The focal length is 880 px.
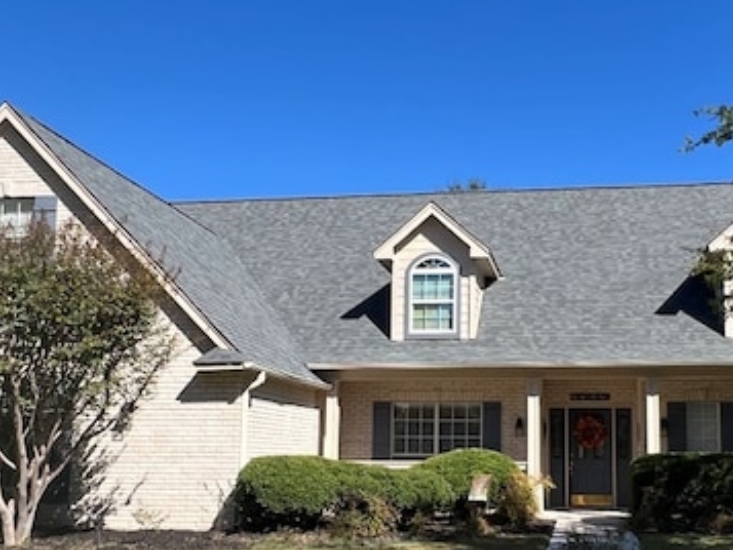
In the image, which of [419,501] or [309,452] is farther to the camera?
[309,452]

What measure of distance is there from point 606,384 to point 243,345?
314 inches

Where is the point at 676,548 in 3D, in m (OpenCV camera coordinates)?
(4.61, 4.07, 12.41)

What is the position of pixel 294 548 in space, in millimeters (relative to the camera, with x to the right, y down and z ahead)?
(-1065, 4067, 12956)

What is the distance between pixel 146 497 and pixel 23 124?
715cm

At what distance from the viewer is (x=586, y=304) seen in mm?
19054

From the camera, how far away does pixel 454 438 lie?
738 inches

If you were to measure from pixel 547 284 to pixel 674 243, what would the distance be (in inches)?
129

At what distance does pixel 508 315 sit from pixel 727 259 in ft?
24.6

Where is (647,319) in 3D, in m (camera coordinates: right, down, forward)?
(5.98, 0.92, 18.21)

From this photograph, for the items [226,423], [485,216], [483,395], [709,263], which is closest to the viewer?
[709,263]

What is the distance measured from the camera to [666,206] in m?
21.8

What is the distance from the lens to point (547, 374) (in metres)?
18.3

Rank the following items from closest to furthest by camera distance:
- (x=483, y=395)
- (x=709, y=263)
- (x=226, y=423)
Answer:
(x=709, y=263) → (x=226, y=423) → (x=483, y=395)

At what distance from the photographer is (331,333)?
19.6 m

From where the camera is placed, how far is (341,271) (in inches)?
859

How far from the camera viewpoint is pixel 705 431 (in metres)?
17.7

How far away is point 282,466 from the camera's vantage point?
14711 mm

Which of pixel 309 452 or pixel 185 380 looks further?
pixel 309 452

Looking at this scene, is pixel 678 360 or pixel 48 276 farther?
pixel 678 360

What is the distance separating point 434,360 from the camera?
18.0 meters

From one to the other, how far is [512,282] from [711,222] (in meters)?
5.09

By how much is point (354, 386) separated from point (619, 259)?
22.5 ft
